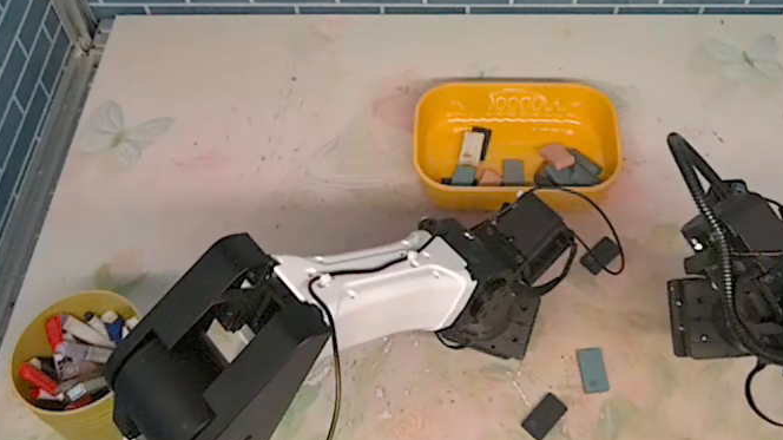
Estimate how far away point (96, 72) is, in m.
1.189
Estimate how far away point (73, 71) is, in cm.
124.1
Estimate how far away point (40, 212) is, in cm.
105.9
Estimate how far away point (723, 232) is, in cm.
62.3
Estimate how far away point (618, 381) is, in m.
0.909
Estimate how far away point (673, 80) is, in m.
1.189
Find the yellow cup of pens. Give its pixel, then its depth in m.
(64, 373), 0.781 m
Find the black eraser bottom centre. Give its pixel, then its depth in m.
(548, 412), 0.883 m
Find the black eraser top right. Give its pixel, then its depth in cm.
(605, 250), 99.3 cm
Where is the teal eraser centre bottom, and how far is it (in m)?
(594, 379), 0.901 m
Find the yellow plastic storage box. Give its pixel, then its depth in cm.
(525, 117), 112.4 cm
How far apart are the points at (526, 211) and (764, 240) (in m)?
0.218
